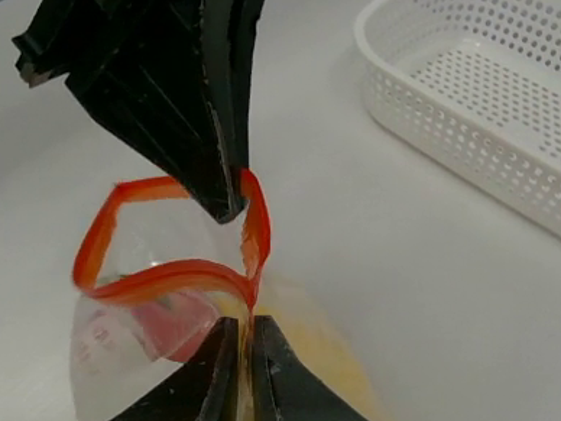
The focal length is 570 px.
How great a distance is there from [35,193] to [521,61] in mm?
530

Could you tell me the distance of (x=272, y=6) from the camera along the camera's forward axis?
71.4cm

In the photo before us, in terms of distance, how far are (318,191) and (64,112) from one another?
0.894 feet

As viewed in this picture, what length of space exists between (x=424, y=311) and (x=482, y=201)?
137mm

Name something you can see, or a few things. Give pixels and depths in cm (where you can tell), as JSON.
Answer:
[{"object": "pink peach", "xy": [165, 329]}, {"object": "white perforated basket", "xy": [375, 32], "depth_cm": 57.3}]

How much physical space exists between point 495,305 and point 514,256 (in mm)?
56

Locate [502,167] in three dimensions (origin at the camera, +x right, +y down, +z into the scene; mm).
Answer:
(187, -36, 487)

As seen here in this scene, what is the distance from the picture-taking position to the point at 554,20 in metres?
0.615

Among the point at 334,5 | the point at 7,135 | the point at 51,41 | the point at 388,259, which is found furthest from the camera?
the point at 334,5

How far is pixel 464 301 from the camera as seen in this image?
456 mm

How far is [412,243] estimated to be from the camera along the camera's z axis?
19.34 inches

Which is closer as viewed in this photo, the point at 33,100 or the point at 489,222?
the point at 489,222

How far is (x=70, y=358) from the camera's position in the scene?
0.405 m

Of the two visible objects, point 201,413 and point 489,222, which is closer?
point 201,413

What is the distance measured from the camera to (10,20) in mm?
671

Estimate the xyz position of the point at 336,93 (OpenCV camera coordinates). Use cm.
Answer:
(5.9, -12.3, 61.4)

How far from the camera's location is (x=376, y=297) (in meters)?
0.455

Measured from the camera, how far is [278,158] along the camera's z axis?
548 millimetres
